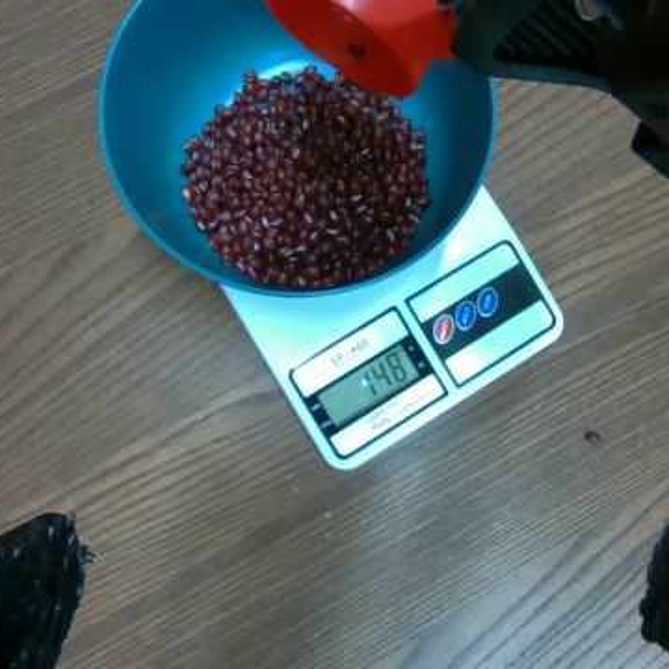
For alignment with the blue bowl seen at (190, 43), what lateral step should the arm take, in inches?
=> To be in line with the blue bowl seen at (190, 43), the fingertips should slide 3.5 inches to the left.
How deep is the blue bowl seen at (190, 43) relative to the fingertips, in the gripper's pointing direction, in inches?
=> Projected onto the approach axis, the distance from the fingertips to the blue bowl seen at (190, 43) comes to 9.9 inches.
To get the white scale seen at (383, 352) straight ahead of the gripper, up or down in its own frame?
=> In the gripper frame, the vertical direction toward the white scale seen at (383, 352) is down.
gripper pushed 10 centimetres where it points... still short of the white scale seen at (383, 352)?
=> Yes
